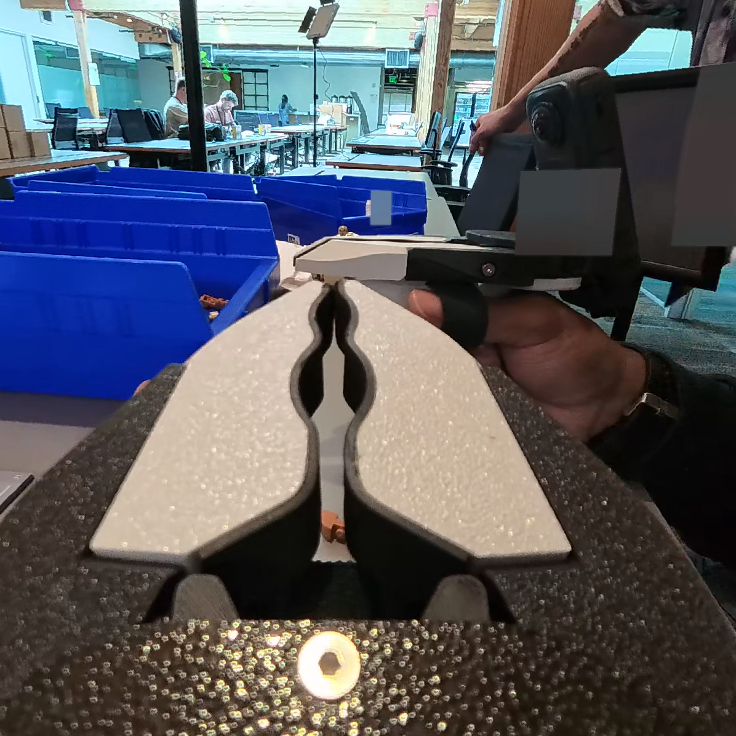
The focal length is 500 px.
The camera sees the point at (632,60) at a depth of 3411 mm.
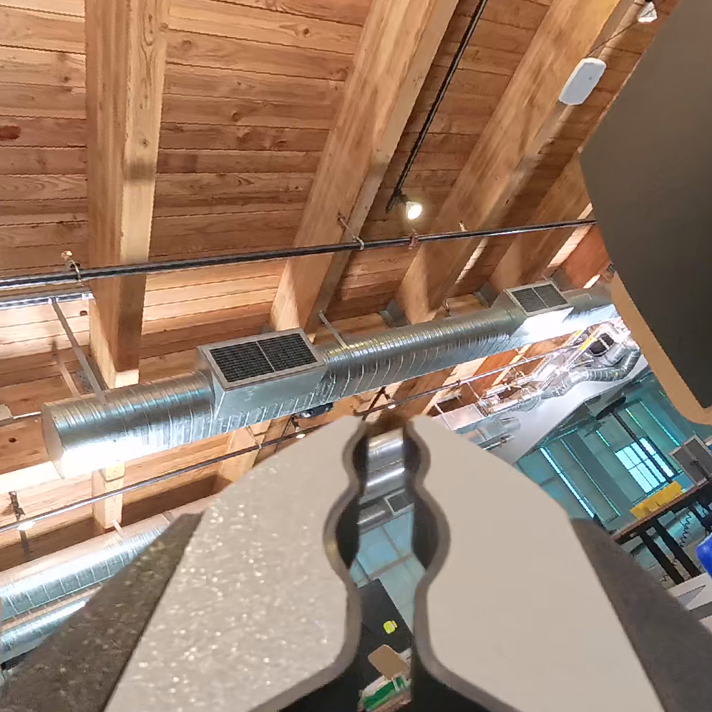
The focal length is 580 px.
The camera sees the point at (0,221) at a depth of 2833 mm.
